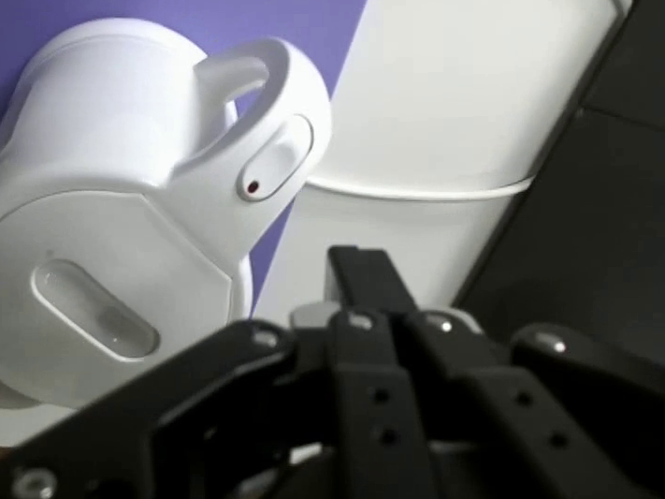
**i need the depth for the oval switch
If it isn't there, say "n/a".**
25.3 centimetres

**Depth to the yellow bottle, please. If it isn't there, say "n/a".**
n/a

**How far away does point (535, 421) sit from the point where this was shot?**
9.8 centimetres

